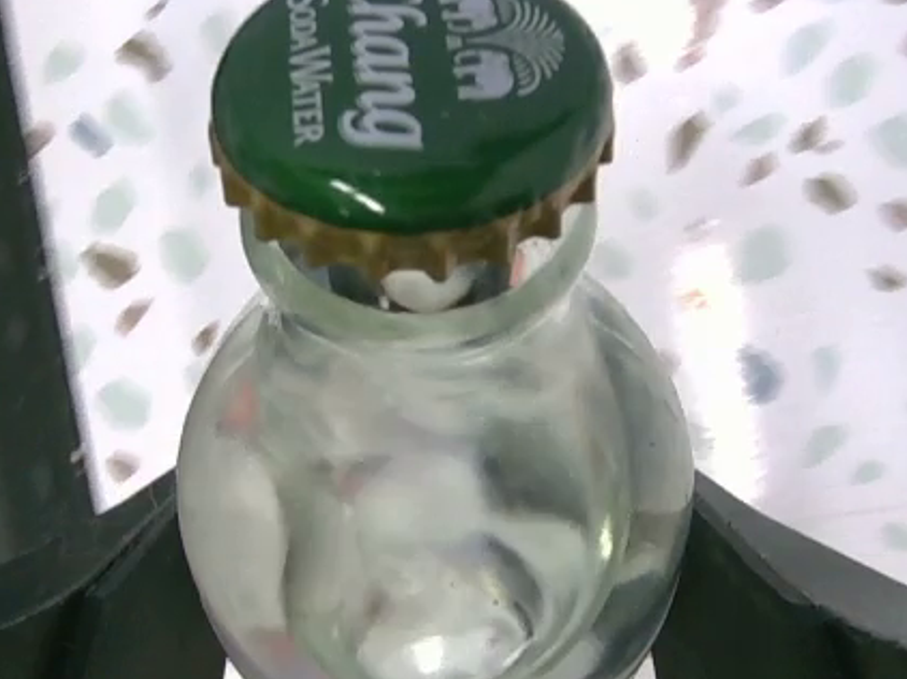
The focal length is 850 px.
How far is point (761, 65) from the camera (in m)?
0.26
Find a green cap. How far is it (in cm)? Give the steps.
Location: (415, 106)
Endpoints: (213, 116), (611, 116)
Size in pixels = 611 - 213 = 398 px
Physical size ≈ 2.7 cm
Depth = focal length * physical size / size in pixels = 850 * 2.7 / 398 = 5.8 cm
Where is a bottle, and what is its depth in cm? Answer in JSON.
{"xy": [439, 465], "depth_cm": 8.3}
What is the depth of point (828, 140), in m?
0.26
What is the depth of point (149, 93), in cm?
29.3
